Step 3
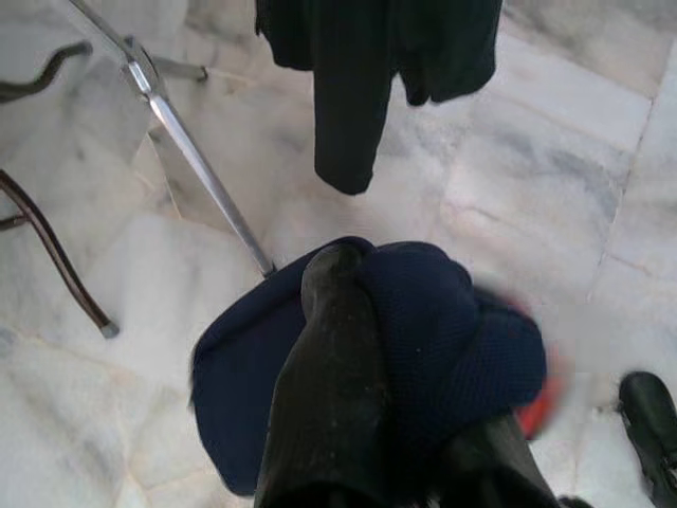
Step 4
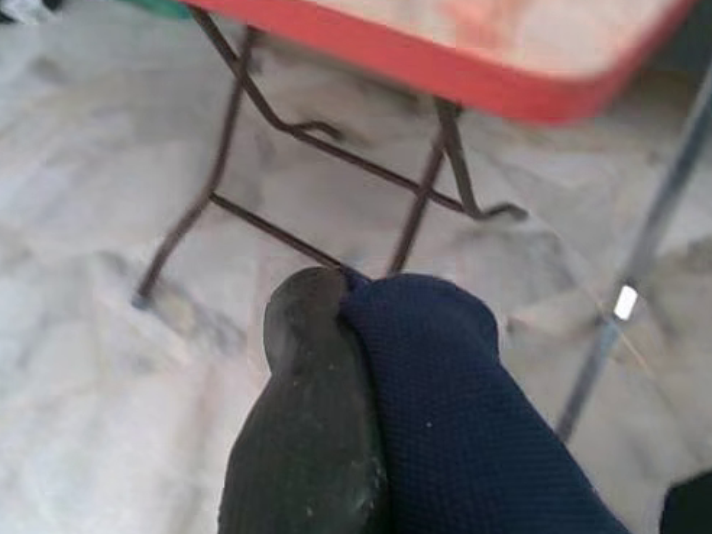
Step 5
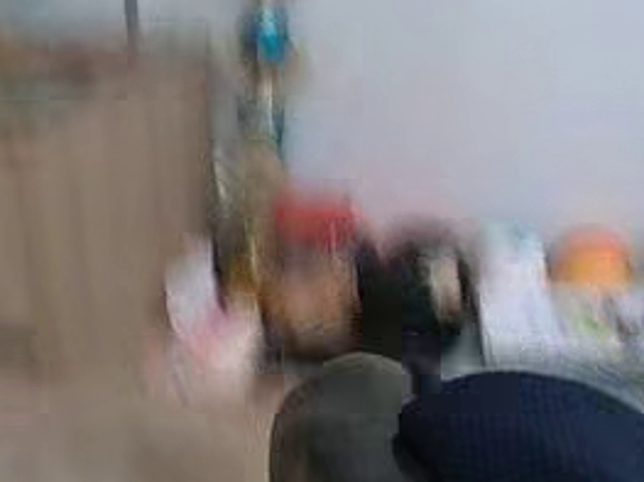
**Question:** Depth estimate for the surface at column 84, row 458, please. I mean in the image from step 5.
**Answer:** 49.8 cm

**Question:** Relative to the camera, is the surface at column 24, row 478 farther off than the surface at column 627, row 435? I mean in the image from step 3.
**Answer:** yes

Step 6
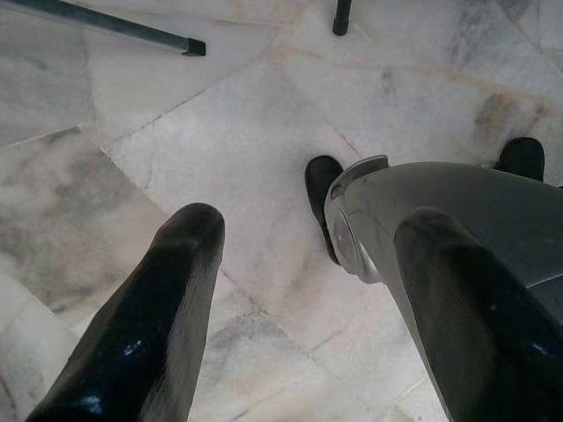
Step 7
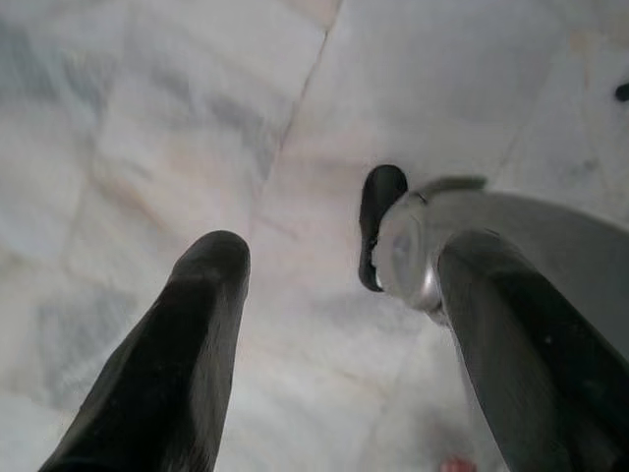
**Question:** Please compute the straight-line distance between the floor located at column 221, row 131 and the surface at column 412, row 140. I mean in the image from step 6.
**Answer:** 31.1 cm

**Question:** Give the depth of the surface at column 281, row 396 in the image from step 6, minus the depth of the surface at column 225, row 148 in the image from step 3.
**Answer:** -15.5 cm

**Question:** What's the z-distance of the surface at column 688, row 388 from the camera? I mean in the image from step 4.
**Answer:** 95.0 cm

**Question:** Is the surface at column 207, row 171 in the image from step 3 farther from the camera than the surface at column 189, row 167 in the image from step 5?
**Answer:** no

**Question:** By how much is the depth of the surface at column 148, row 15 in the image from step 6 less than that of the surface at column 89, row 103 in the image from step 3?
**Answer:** 32.0 cm

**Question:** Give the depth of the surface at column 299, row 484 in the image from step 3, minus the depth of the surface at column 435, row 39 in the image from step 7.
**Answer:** -46.7 cm

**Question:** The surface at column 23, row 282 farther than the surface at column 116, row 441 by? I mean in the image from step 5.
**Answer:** 19.8 cm

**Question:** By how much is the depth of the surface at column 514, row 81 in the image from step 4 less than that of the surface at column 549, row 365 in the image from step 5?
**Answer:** 75.9 cm

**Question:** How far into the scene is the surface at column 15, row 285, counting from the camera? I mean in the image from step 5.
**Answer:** 71.6 cm

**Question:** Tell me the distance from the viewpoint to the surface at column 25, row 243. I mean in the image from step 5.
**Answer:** 70.4 cm

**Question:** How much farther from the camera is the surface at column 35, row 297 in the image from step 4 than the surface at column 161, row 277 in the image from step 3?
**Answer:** 22.6 cm

